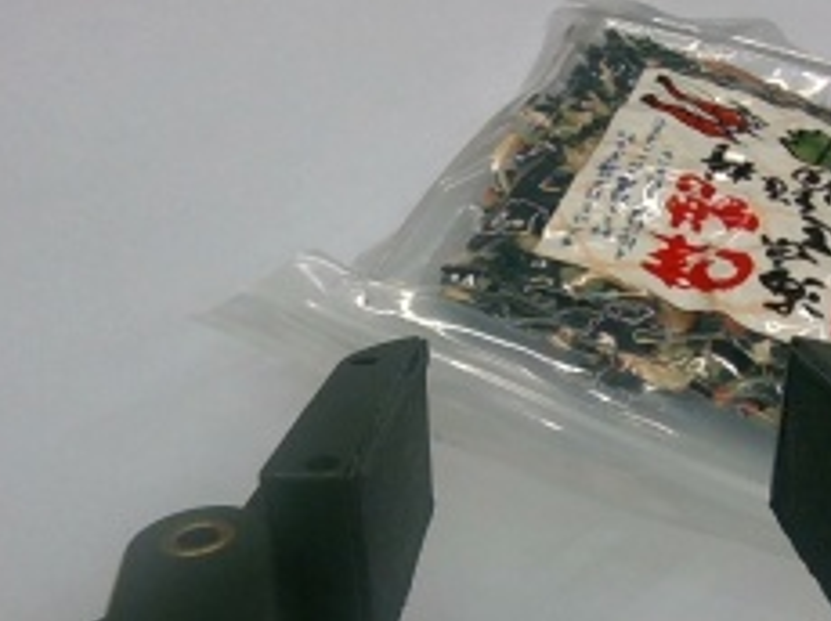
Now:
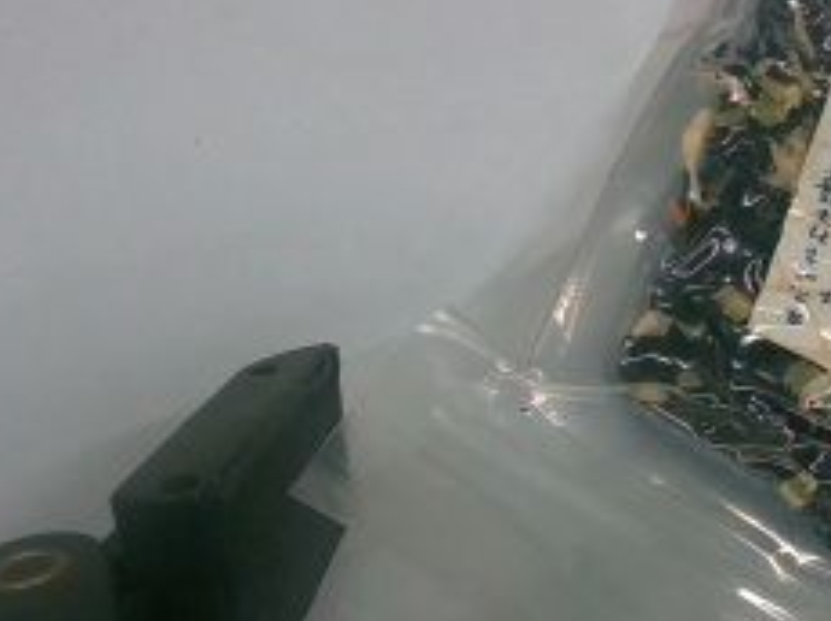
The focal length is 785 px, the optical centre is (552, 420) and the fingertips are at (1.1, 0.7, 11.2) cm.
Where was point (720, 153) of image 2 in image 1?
[525, 158]
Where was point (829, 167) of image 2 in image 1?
[608, 155]
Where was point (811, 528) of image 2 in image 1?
[574, 357]
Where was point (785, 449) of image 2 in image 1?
[555, 316]
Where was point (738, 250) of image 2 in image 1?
[532, 212]
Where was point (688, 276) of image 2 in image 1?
[491, 229]
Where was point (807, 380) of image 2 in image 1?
[574, 277]
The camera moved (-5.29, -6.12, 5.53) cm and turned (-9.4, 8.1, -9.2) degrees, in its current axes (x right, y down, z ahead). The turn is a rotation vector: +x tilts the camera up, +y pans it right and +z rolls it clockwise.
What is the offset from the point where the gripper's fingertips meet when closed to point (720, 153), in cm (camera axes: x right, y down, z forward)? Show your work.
Match in image 1: (525, 158)
Lens distortion: small
With the camera's turn undone = (525, 158) rotated by (9.4, -8.1, 9.2) degrees = (464, -9)
Disparity in x = 464 - 720 = -256 px
Pixels from centre = 464 - 552 = -88 px
Depth = (focal length * move right - pixels from centre * move ahead) / disparity = (785 * (-5.29) - (-88) * 5.53) / (-256) = (-4152.65 - (-486.64)) / (-256) = -3666.01 / (-256) = 14.3 cm
Right of the camera = (x - centre x) * depth / focal length = (720 - 552) * 14.3 / 785 = 3.1 cm
Down from the camera = (y - centre y) * depth / focal length = (153 - 420) * 14.3 / 785 = -4.9 cm
From the fingertips = (right, down, depth) - fingertips = (3.1, -4.9, 14.3) - (1.1, 0.7, 11.2) = (2.0, -5.6, 3.1) cm
Would the fingertips close on that exact spot? no
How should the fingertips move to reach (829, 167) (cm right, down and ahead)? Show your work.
Match in image 1: (608, 155)
Lens distortion: small
With the camera's turn undone = (608, 155) rotated by (9.4, -8.1, 9.2) degrees = (552, 8)
Disparity in x = 552 - 829 = -277 px
Pixels from centre = 552 - 552 = 0 px
Depth = (focal length * move right - pixels from centre * move ahead) / disparity = (785 * (-5.29) - 0 * 5.53) / (-277) = (-4152.65 - 0) / (-277) = -4152.65 / (-277) = 15.0 cm
Right of the camera = (x - centre x) * depth / focal length = (829 - 552) * 15.0 / 785 = 5.3 cm
Down from the camera = (y - centre y) * depth / focal length = (167 - 420) * 15.0 / 785 = -4.8 cm
From the fingertips = (right, down, depth) - fingertips = (5.3, -4.8, 15.0) - (1.1, 0.7, 11.2) = (4.2, -5.5, 3.8) cm
Would the fingertips close on that exact spot? no
